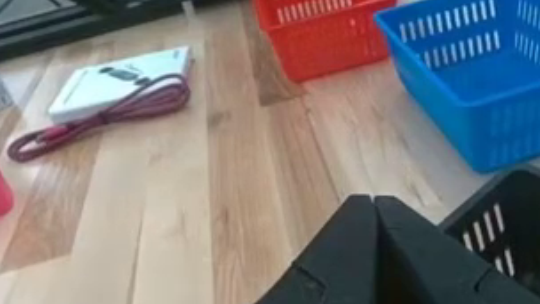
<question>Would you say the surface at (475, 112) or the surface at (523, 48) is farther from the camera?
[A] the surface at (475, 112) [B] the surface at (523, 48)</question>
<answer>B</answer>
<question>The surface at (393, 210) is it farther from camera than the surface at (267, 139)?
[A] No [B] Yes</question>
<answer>A</answer>
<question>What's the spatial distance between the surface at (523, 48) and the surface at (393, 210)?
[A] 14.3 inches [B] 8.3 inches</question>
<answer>A</answer>
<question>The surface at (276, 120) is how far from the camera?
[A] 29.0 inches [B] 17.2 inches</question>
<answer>B</answer>
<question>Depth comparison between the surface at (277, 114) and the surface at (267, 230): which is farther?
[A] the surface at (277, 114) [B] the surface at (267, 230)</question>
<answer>A</answer>
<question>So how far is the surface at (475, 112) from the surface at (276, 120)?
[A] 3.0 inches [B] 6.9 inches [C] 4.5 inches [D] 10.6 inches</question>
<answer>B</answer>
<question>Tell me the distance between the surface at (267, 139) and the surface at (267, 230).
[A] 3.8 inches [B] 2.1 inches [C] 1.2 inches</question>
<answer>A</answer>
